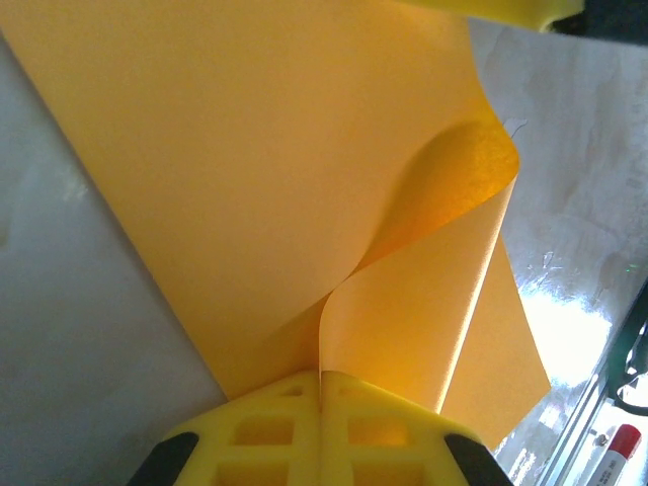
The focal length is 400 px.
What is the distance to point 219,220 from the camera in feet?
0.233

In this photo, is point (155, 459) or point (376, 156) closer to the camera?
point (155, 459)

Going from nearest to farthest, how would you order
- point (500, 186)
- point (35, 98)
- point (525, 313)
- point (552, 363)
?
point (35, 98)
point (500, 186)
point (525, 313)
point (552, 363)

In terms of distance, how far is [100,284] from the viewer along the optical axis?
0.061 meters

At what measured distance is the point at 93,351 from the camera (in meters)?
0.062

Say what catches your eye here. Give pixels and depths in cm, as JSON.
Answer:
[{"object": "marker", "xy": [622, 443], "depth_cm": 33.4}]

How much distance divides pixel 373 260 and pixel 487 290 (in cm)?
6.8

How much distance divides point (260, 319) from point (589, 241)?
0.657 ft

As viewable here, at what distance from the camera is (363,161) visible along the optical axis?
0.297 ft

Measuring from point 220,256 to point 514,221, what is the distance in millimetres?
117

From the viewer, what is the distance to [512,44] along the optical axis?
0.121m

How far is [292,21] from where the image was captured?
7.2cm

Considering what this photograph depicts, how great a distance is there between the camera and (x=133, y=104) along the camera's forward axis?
0.191 feet

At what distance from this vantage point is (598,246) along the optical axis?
220 mm

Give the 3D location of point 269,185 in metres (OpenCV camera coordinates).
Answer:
(-0.009, -0.012, 0.076)

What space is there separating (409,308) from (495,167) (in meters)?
0.052

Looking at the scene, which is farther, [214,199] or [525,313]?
[525,313]

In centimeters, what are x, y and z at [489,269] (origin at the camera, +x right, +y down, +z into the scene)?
(6.1, 0.8, 14.1)
